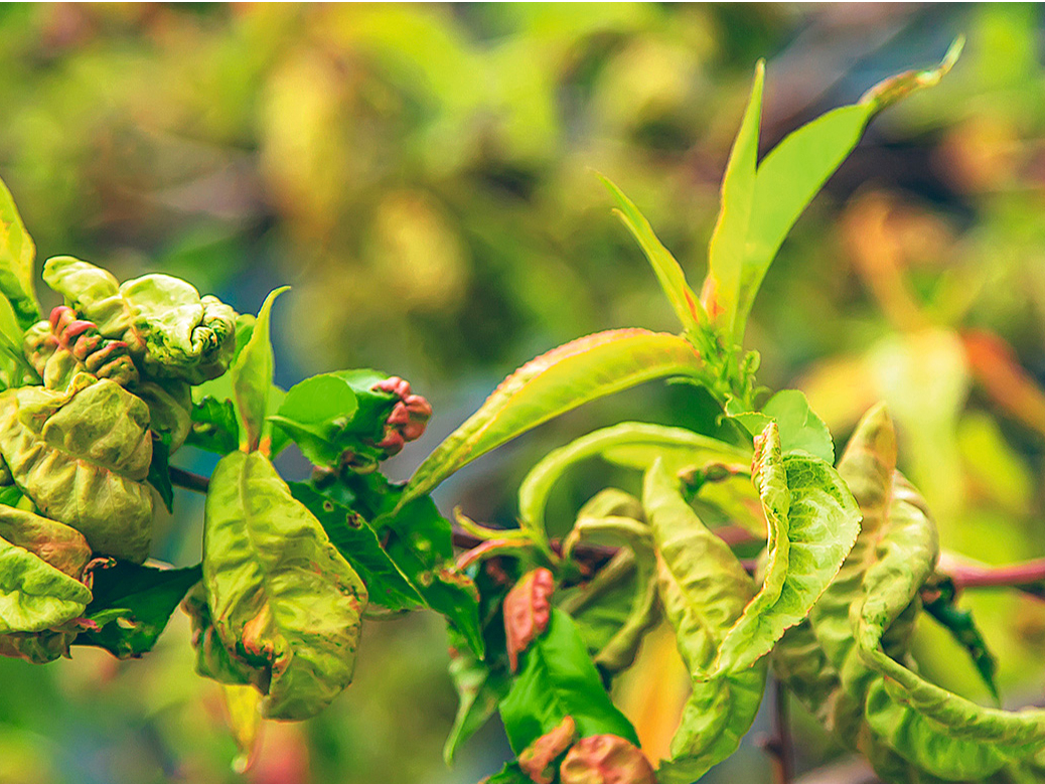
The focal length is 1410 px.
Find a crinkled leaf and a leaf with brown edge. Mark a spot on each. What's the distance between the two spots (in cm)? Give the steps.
Crinkled leaf: at (700, 632), depth ≈ 35.1 cm
Leaf with brown edge: at (556, 394), depth ≈ 36.4 cm
Offset in the image plane ≈ 6.9 cm
Depth offset = 36.4 − 35.1 = 1.3 cm
Distance = √(offset in the image plane² + depth offset²) = √(6.9² + 1.3²) = 7.0 cm
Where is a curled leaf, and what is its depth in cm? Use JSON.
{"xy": [276, 592], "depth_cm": 33.9}
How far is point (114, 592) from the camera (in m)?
0.353
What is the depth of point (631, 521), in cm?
37.9
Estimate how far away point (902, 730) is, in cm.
34.9
